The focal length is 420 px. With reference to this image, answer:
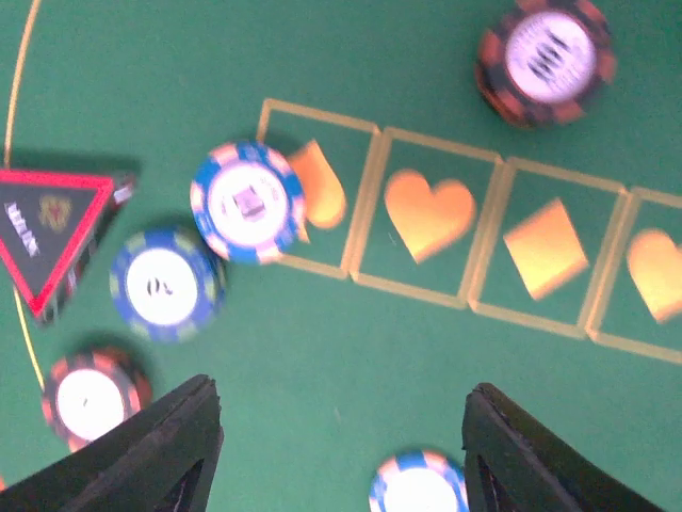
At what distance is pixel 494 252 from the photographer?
152mm

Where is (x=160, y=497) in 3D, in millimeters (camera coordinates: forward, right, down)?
(69, -30, 40)

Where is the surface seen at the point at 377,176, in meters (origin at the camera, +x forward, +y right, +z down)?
(0.151, 0.013, -0.028)

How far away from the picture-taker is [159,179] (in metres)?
0.16

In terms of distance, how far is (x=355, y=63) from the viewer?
0.15m

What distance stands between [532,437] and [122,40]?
0.18 m

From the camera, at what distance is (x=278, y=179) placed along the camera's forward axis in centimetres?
14.4

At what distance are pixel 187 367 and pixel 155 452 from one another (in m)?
0.11

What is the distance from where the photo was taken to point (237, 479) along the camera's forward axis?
17.0 cm

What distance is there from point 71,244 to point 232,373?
0.08 meters

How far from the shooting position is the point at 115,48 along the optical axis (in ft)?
0.50

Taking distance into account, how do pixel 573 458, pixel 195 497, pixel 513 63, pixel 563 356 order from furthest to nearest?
pixel 563 356, pixel 513 63, pixel 195 497, pixel 573 458

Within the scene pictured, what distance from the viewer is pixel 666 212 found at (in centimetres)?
14.6

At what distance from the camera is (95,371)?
158 millimetres

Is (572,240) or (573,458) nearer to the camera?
(573,458)

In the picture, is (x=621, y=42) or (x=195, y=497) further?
(x=621, y=42)
